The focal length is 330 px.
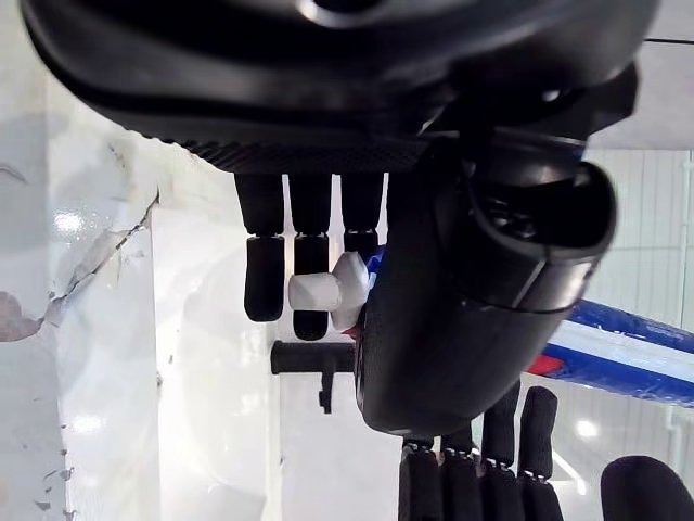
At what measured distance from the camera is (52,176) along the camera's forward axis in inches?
5.79

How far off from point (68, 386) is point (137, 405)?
2.03 inches

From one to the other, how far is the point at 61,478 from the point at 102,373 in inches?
1.93

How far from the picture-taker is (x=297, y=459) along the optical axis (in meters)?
0.66

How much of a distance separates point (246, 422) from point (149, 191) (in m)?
0.45

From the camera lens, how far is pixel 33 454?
0.15 meters

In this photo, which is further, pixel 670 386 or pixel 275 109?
pixel 670 386

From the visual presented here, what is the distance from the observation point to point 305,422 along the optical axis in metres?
0.65

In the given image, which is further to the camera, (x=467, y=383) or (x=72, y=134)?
(x=72, y=134)

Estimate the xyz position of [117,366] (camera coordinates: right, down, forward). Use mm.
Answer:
(-138, 51, 185)

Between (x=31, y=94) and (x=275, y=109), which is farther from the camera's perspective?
(x=31, y=94)

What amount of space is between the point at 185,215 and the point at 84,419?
0.499 feet

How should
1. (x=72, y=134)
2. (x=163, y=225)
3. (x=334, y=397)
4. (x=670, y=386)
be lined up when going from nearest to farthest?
(x=670, y=386) → (x=72, y=134) → (x=163, y=225) → (x=334, y=397)

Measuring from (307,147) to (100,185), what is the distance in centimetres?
17.0

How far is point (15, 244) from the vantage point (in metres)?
0.14

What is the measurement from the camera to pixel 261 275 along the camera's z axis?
0.14 meters

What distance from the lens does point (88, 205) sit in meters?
0.17

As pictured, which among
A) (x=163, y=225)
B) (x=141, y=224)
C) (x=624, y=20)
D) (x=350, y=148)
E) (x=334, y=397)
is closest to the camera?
(x=624, y=20)

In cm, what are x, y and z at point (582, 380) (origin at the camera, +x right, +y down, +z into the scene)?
(9.2, 4.3, 13.5)

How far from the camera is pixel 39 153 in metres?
0.14

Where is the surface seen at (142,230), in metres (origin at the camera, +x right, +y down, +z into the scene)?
(-0.138, -0.029, 0.206)

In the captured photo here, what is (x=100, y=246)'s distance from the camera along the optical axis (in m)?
0.17

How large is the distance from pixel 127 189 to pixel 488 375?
0.721ft
